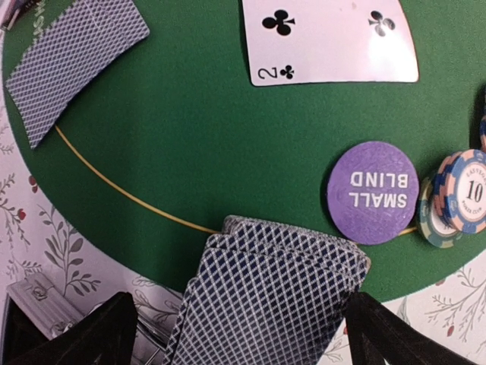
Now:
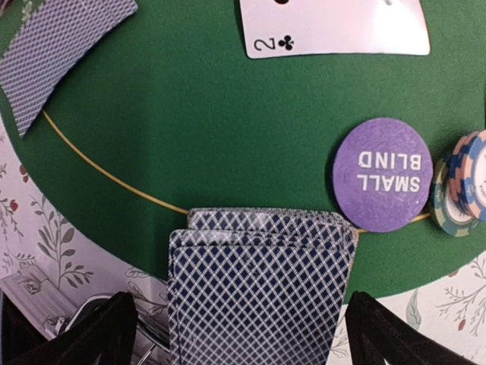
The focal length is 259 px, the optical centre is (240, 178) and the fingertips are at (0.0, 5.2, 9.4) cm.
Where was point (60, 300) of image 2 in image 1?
[66, 307]
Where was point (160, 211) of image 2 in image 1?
[169, 225]
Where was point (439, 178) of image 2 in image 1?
[424, 195]
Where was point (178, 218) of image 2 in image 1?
[185, 231]
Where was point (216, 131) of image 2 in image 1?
[221, 152]
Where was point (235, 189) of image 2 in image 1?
[239, 205]
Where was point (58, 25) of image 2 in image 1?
[71, 43]
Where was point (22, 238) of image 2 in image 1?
[28, 246]
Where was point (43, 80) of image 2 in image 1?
[56, 96]
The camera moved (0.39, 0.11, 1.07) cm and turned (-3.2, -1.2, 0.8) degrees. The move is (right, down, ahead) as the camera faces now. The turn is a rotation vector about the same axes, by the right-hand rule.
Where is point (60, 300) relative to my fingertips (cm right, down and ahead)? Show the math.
Match in image 1: (66, 307)
Lens distortion: too large to triangulate
Depth by eye ≈ 11.9 cm
Right of the camera ≈ -11.0 cm
Down from the camera ≈ 7.4 cm
From the fingertips = (right, down, depth) - fingertips = (-11.0, 7.4, 11.9) - (0.0, 5.2, 9.4) = (-11.0, 2.2, 2.5) cm
If I closed now, would that point be between the fingertips? no
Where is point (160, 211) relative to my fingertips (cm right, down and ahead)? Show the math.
Match in image 1: (169, 225)
Lens distortion: small
Corrected for the turn = (169, 225) rotated by (3.2, 1.2, -0.8) degrees = (176, 211)
Disparity in x = 176 - 160 = 16 px
Pixels from centre = 176 - 240 = -64 px
Depth = (focal length · move right - pixels from centre · move ahead) / disparity = (259 · 0.39 - (-64) · 1.07) / 16 = (101.01 - (-68.48)) / 16 = 169.49 / 16 = 10.6 cm
Right of the camera = (x - centre x) · depth / focal length = (160 - 240) · 10.6 / 259 = -3.3 cm
Down from the camera = (y - centre y) · depth / focal length = (211 - 178) · 10.6 / 259 = 1.4 cm
From the fingertips = (right, down, depth) - fingertips = (-3.3, 1.4, 10.6) - (0.0, 5.2, 9.4) = (-3.3, -3.8, 1.2) cm
If I closed now, would that point be between the fingertips? no
